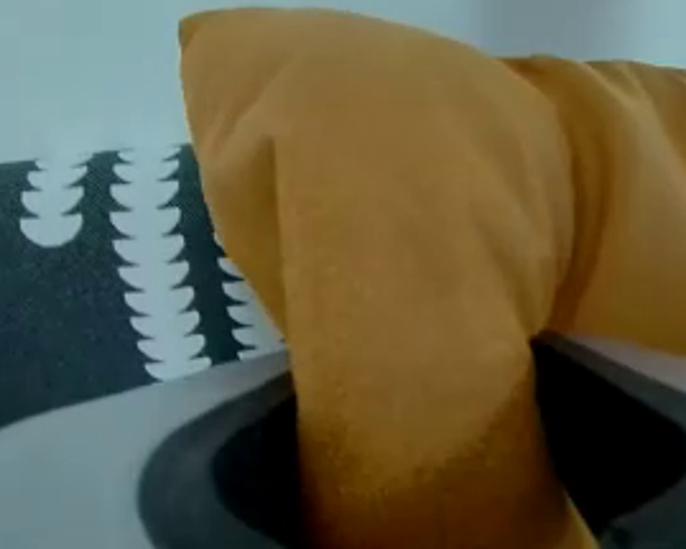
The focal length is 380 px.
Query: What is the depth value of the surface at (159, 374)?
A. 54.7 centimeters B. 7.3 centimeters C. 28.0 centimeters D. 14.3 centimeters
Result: C
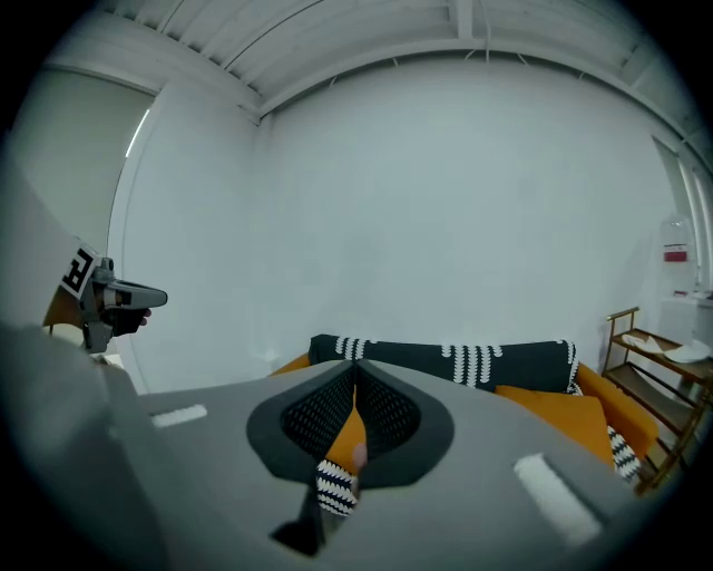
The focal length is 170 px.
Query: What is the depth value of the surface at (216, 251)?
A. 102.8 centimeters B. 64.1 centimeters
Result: A
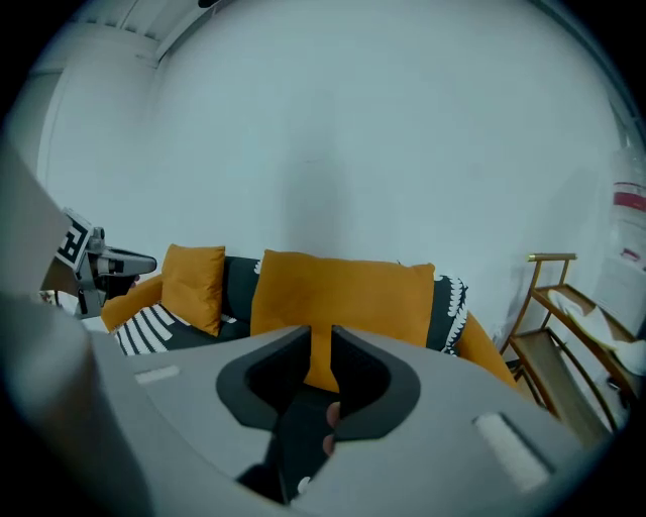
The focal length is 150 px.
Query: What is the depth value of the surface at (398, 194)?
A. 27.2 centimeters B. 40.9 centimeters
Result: B
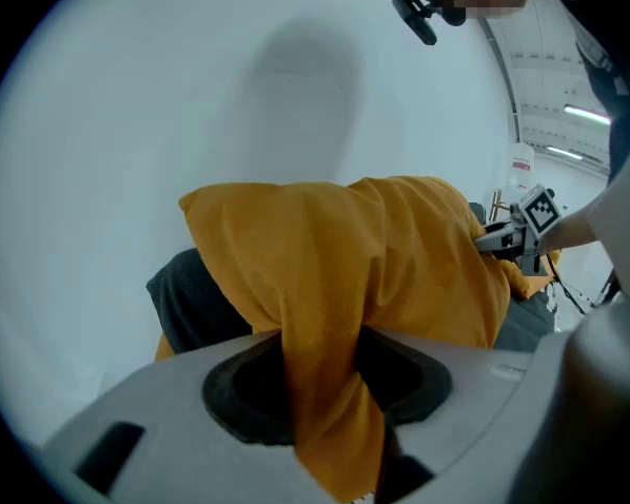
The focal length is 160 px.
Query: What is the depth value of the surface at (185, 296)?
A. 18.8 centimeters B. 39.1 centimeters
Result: A
